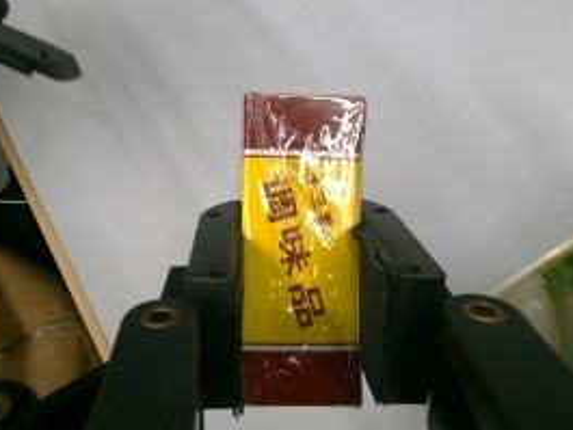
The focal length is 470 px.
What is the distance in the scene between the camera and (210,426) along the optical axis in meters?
0.28

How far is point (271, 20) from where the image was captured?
354 mm

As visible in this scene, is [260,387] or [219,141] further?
[219,141]

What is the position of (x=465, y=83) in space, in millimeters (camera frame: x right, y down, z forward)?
(120, -89, 323)

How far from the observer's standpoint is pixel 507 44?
327 millimetres

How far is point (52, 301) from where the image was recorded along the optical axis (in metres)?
0.35

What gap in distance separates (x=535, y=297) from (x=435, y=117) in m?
0.13

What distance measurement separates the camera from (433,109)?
321 millimetres

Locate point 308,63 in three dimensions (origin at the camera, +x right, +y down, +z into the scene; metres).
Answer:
(0.015, -0.110, 0.341)

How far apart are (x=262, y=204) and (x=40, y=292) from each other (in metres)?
0.32

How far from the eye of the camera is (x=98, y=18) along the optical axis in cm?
37.3

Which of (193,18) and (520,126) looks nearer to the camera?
(520,126)

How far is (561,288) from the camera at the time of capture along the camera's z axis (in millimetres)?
245

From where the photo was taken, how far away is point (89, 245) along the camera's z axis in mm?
324

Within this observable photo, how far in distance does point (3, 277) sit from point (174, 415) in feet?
1.20

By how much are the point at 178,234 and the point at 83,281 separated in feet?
0.24

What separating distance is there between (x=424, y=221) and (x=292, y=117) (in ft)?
0.73

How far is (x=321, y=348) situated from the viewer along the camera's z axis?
0.10 m

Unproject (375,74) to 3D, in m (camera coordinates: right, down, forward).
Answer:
(0.062, -0.099, 0.333)

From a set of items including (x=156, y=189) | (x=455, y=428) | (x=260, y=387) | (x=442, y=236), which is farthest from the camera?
(x=156, y=189)

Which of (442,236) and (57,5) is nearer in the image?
(442,236)

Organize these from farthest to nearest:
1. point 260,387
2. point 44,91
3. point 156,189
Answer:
point 44,91
point 156,189
point 260,387

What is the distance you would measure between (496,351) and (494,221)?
254 mm
